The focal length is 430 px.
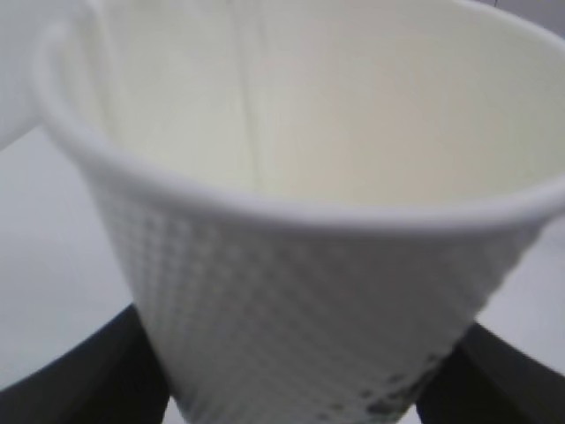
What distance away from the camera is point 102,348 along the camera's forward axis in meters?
0.084

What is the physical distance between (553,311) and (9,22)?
1.769ft

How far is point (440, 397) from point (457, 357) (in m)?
0.014

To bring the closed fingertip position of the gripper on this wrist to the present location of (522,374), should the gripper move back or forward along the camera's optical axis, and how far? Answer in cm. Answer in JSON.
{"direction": "back", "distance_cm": 4.7}

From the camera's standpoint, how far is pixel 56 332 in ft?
0.919

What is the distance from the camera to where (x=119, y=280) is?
315 millimetres

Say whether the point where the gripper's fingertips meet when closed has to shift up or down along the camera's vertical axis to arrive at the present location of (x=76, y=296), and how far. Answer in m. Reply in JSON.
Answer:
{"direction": "down", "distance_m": 0.037}

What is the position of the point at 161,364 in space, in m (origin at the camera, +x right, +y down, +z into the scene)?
(-0.028, 0.038, 0.100)

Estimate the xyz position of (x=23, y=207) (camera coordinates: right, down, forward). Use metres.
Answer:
(-0.227, 0.008, 0.385)

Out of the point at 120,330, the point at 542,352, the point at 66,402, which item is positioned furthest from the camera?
the point at 542,352

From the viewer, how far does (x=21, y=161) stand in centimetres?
44.6

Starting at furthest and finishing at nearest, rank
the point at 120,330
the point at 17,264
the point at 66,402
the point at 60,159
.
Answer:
1. the point at 60,159
2. the point at 17,264
3. the point at 120,330
4. the point at 66,402

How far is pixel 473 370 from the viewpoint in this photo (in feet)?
0.255

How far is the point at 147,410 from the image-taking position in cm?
9.5

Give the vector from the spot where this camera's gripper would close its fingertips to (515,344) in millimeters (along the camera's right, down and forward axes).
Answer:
(142, 59, 151)

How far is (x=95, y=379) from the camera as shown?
73 mm

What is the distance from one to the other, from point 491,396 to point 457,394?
0.050ft

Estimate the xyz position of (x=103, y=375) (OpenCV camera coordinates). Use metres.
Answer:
(-0.030, 0.030, 0.075)

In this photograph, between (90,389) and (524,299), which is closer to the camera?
(90,389)

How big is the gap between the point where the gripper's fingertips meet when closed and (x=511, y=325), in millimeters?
224

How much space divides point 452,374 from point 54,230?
35.0 cm

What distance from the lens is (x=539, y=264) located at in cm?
32.6

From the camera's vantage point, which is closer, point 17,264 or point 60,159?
point 17,264

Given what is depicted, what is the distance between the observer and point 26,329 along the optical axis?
0.924 ft

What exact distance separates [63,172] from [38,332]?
0.635ft

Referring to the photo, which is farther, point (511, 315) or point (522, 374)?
point (511, 315)
